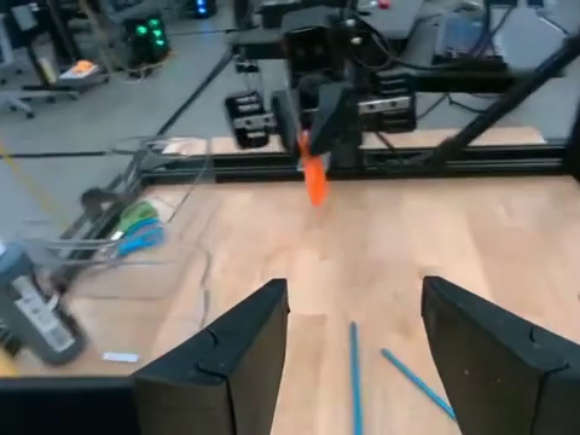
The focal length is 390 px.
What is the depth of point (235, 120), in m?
0.396
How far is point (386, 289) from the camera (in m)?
0.472
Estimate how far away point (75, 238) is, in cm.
56.7
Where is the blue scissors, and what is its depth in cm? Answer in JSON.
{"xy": [144, 236], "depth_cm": 58.0}
